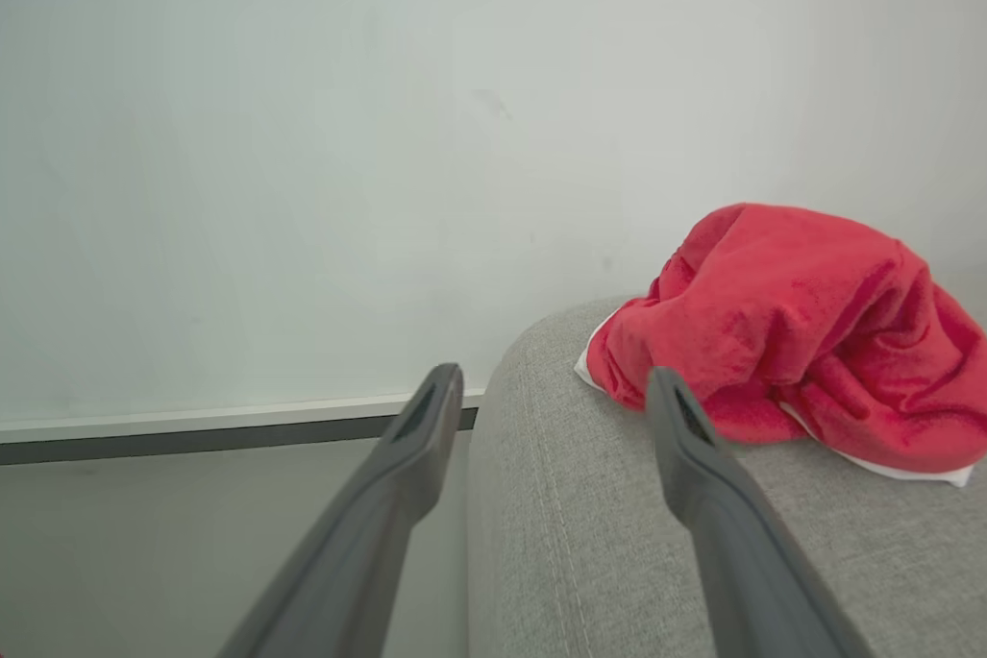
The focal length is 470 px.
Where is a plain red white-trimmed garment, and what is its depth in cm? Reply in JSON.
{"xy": [801, 330], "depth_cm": 14.7}
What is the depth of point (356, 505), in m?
0.070
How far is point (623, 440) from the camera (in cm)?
21.3
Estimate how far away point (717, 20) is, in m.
0.440
